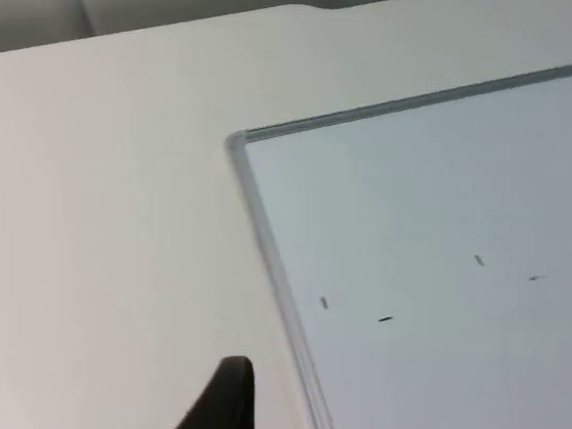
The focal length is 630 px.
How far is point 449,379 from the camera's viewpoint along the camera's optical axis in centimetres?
40.9

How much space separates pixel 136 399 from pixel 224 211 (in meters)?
0.17

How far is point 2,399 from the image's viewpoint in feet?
1.37

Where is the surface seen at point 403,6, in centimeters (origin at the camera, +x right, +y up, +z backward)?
(13.7, 24.3, -74.1)

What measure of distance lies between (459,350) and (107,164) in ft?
1.14

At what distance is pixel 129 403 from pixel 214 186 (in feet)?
0.67

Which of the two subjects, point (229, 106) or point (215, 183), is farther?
point (229, 106)

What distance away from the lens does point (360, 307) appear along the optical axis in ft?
1.48

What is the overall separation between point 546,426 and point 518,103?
32.1cm

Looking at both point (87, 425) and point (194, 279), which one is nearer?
point (87, 425)

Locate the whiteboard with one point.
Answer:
(272, 264)

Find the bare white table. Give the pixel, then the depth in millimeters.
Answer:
[87,229], 520 millimeters

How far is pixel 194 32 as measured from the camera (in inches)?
28.53

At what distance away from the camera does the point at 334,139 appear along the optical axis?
0.58 meters

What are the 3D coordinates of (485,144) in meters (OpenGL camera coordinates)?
(0.177, 0.062, -0.561)

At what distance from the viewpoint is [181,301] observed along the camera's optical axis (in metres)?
0.47

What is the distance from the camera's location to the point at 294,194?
53.2 cm

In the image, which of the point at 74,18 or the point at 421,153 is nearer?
the point at 421,153

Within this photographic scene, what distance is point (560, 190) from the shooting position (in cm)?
51.8
